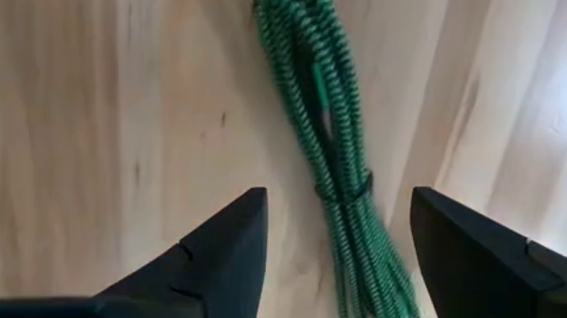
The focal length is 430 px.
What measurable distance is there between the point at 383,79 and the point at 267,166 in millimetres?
52

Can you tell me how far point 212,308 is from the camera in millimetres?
64

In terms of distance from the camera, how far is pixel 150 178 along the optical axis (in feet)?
0.490

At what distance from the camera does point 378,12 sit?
0.138 meters

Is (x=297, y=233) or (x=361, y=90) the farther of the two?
(x=297, y=233)

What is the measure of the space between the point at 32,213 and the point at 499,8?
0.177 m

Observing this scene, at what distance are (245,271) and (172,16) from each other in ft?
0.267

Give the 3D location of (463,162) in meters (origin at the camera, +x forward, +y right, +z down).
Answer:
(0.177, 0.077, 0.001)

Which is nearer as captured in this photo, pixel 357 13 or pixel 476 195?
pixel 357 13

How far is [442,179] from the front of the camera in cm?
17.9

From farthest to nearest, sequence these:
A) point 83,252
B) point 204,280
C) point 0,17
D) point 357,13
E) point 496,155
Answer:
point 496,155
point 83,252
point 357,13
point 0,17
point 204,280

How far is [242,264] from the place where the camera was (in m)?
0.079

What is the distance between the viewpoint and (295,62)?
126 mm

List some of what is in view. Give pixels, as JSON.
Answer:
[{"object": "green coiled USB cable", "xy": [329, 143]}]

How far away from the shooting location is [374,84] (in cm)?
15.1

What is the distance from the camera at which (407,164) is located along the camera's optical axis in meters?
0.171

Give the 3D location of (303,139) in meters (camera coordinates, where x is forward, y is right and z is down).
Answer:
(0.141, 0.007, -0.006)

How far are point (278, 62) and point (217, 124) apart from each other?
1.31 inches
